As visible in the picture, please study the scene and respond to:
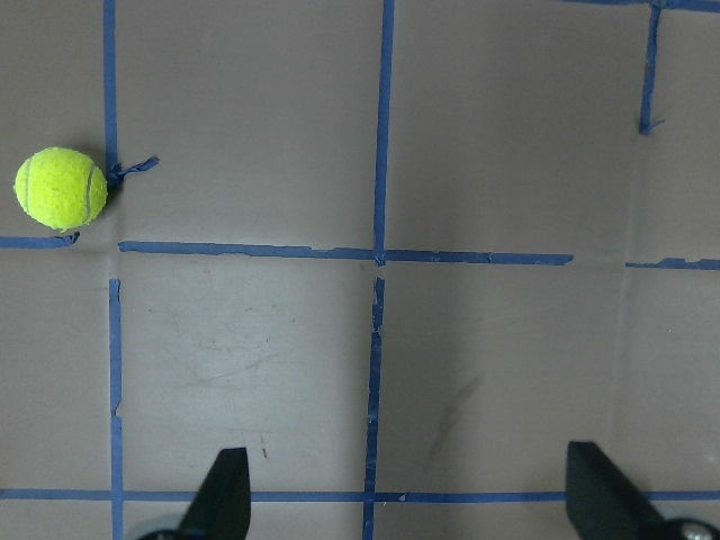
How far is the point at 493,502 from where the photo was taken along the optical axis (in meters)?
0.520

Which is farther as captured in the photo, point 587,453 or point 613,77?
point 613,77

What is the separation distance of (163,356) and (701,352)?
20.53 inches

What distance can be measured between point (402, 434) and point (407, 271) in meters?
0.160

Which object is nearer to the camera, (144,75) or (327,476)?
(144,75)

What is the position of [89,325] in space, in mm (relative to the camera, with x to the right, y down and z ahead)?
(-252, 52, 475)

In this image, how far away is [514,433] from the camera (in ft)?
1.682

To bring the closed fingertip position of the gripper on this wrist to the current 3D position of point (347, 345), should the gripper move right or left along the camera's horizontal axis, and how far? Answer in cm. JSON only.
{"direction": "left", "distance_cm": 2.9}

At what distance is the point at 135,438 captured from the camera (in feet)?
1.608

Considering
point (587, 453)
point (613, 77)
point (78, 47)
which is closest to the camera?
point (587, 453)

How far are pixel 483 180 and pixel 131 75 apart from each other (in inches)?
12.81

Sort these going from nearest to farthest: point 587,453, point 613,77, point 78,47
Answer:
point 587,453 < point 78,47 < point 613,77

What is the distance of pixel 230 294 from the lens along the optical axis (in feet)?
1.572

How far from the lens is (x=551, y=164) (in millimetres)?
483

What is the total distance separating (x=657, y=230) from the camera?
1.630 ft

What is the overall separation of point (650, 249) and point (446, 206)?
8.01 inches

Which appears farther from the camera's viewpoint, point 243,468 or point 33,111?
point 33,111

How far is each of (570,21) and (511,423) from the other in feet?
1.246

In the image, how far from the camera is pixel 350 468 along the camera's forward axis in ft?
1.662

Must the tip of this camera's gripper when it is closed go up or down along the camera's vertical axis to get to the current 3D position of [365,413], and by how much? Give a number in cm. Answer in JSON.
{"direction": "down", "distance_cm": 8.1}

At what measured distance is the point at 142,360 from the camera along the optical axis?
48.2cm

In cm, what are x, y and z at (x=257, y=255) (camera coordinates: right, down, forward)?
(-9.9, -1.2, 47.7)

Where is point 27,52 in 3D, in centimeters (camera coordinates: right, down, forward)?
(-28.9, -18.6, 44.4)

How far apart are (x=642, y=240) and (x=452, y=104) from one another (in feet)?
0.735

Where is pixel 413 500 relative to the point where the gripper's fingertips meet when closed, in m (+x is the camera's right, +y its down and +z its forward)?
(0.036, 0.170, 0.354)

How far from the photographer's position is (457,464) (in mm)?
513

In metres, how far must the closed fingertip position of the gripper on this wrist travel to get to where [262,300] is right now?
0.340
